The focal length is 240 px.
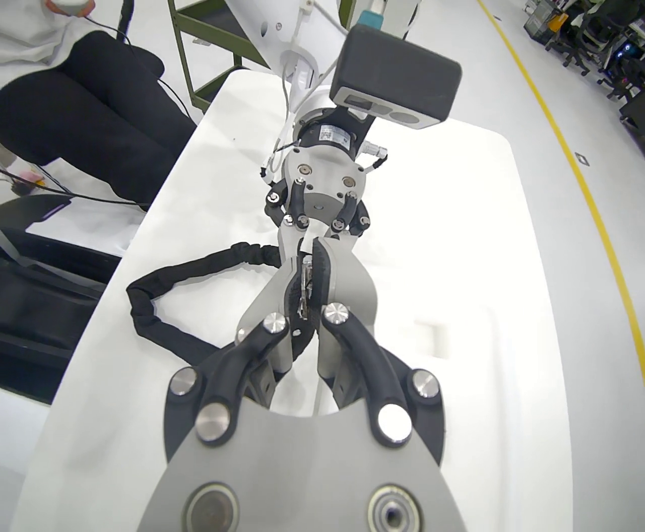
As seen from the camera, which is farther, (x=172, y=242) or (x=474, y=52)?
(x=474, y=52)

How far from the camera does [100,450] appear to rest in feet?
0.703

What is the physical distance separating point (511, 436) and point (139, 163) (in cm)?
78.2

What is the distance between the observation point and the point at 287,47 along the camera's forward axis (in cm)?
22.9

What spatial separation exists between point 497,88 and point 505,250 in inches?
93.61

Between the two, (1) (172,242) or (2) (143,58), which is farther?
(2) (143,58)

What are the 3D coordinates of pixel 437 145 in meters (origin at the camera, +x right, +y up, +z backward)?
(0.235, 0.209, -0.442)

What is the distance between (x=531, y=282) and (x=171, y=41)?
7.208ft

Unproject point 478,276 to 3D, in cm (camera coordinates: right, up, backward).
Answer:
(23.8, -3.0, -33.7)

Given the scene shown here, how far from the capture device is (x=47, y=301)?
490mm

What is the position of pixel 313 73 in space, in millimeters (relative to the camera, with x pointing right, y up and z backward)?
(0, 182, -233)

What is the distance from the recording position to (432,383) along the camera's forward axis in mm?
70

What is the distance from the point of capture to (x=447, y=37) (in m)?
2.148

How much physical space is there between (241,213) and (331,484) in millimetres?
327

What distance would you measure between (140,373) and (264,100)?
46.4cm

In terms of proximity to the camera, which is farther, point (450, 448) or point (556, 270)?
point (556, 270)

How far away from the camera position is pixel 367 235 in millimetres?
342

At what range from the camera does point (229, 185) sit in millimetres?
356

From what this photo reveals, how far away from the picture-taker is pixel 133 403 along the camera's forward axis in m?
0.235

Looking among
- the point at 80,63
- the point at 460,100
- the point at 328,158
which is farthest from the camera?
the point at 460,100

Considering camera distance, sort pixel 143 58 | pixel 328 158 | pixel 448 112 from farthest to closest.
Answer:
pixel 143 58 → pixel 328 158 → pixel 448 112

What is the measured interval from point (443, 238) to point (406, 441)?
356 millimetres

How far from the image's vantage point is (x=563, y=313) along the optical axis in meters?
1.048
